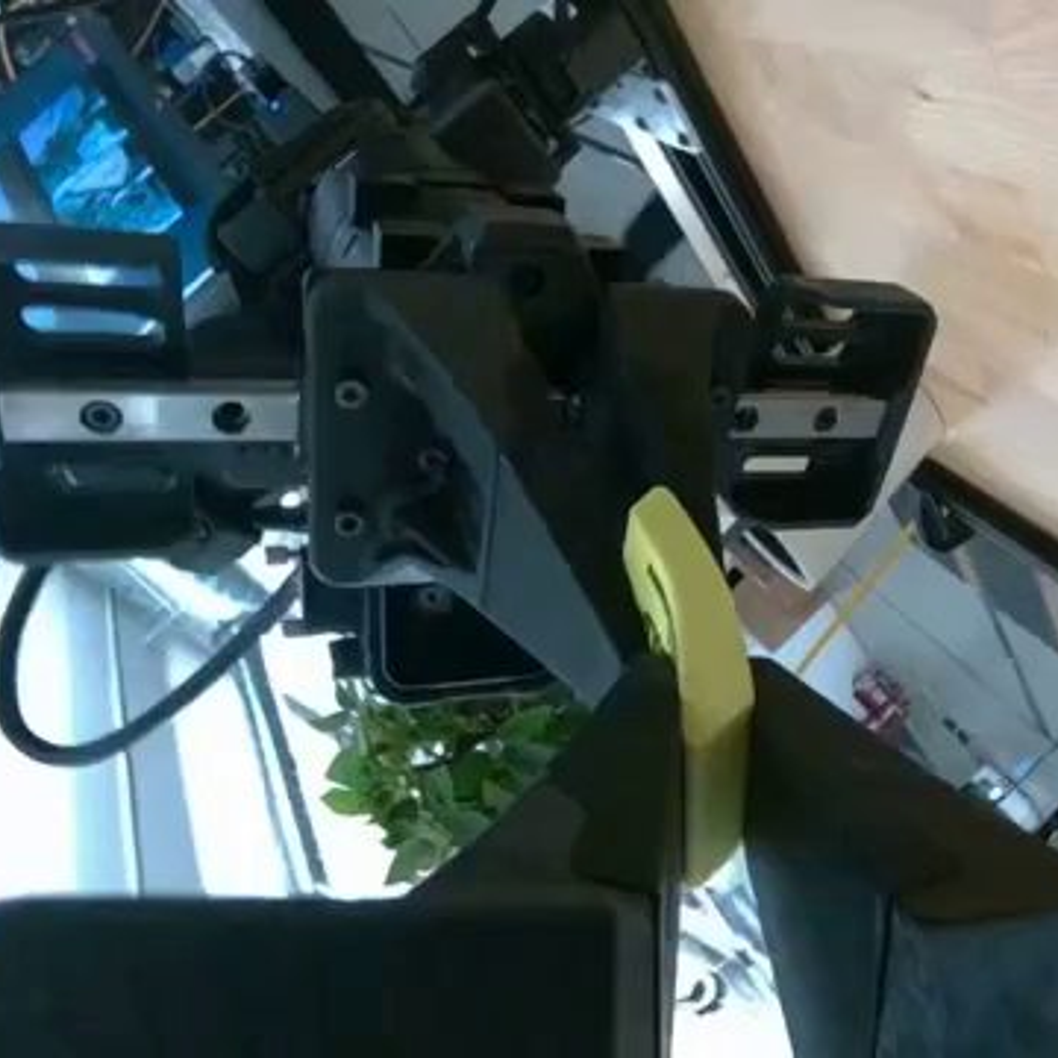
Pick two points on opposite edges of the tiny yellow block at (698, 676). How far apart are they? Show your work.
Real size ~ 4.4 cm
Edge pixels: (663, 488), (733, 857)
Size in pixels = sqrt((733 - 663)**2 + (857 - 488)**2) = 376 px
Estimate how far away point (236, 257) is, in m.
0.28
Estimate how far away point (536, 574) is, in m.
0.13
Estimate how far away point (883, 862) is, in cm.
6.2
